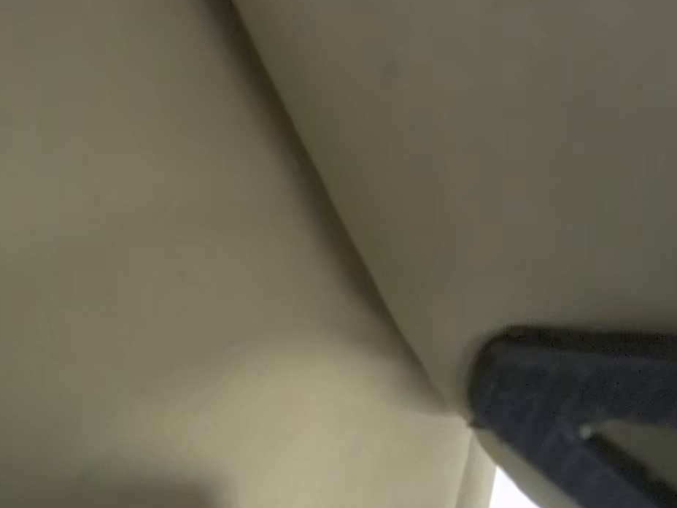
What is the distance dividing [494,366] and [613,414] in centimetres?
1.8

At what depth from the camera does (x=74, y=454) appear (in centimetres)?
6.7

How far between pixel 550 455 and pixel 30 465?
0.286 ft

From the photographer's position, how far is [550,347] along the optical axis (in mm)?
90

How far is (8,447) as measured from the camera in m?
0.058

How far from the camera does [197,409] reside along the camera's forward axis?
86 millimetres

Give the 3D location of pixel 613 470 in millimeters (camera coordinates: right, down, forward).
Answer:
(43, 34, 90)

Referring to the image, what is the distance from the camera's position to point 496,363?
0.095 meters

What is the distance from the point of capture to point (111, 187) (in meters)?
0.072

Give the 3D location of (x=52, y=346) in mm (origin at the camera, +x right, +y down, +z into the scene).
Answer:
(-42, 13, 64)

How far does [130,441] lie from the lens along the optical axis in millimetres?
75

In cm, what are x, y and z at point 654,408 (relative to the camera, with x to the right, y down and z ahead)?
(4.5, 2.2, 8.4)

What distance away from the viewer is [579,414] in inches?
3.56

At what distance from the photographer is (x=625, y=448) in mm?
92
